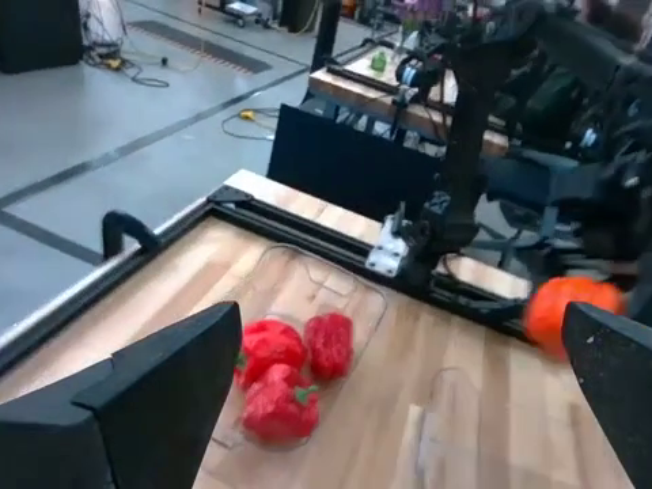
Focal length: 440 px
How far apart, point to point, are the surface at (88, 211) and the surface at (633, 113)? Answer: Straight line: 2171 mm.
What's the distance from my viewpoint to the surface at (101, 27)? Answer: 3733 mm.
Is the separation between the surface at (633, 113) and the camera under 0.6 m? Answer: yep
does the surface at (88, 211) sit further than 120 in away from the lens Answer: nope
